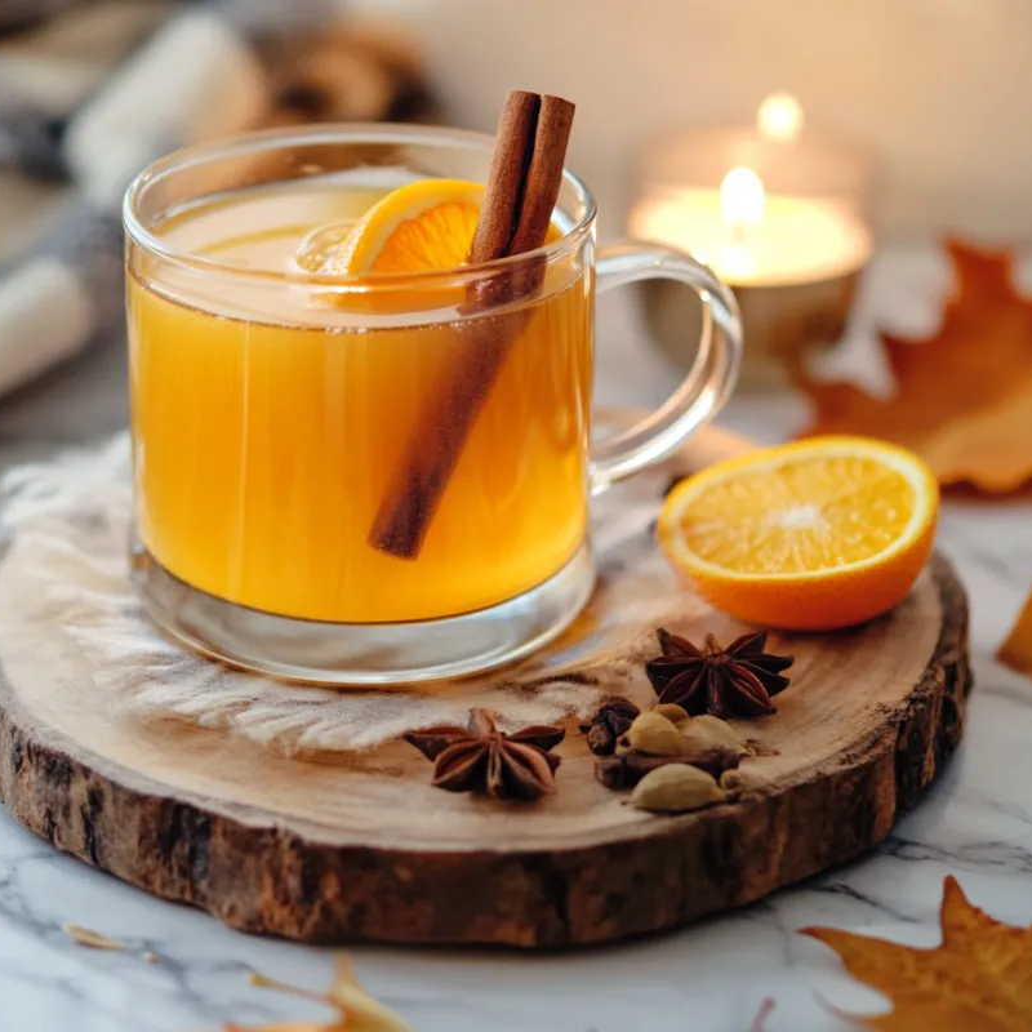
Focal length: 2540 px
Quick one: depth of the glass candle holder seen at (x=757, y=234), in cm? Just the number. 67.3
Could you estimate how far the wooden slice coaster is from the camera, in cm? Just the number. 43.6
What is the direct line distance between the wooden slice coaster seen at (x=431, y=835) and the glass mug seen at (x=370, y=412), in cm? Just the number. 7.8
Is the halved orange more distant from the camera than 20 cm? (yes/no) yes
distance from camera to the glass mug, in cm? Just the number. 46.1
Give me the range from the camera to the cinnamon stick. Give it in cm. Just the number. 46.4
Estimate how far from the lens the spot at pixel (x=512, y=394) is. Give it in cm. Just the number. 47.2
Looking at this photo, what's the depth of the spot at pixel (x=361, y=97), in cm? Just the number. 70.9
